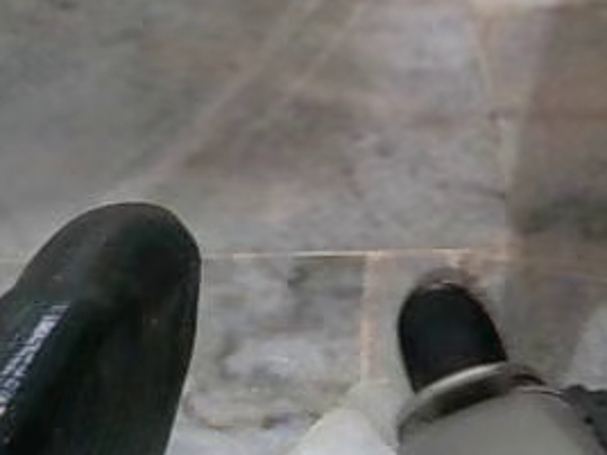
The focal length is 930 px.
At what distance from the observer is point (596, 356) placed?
628 mm

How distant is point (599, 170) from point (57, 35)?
39.2 centimetres

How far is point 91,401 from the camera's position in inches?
2.90

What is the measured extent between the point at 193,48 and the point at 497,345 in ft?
0.97

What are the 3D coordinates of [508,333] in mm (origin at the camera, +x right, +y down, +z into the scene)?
(145, 75, 637)

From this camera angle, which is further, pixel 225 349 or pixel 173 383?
pixel 225 349

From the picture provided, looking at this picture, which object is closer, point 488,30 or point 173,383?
point 173,383

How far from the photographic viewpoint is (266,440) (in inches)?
26.19

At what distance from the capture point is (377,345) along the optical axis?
65.1 cm

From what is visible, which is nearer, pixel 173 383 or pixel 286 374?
pixel 173 383

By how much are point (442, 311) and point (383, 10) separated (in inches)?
8.40

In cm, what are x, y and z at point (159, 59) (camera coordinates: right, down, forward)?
(-9.9, -11.8, 66.6)

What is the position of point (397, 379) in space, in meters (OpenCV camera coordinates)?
(0.067, 0.107, 0.650)

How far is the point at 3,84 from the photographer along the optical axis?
0.68 meters

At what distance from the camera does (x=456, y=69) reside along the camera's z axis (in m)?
0.63

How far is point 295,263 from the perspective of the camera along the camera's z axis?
65.7cm

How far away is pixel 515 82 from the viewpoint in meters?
0.63

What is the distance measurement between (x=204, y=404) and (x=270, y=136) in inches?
7.66

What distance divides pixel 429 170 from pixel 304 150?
89 millimetres

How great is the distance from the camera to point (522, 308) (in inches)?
24.98

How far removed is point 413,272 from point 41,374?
0.58 metres
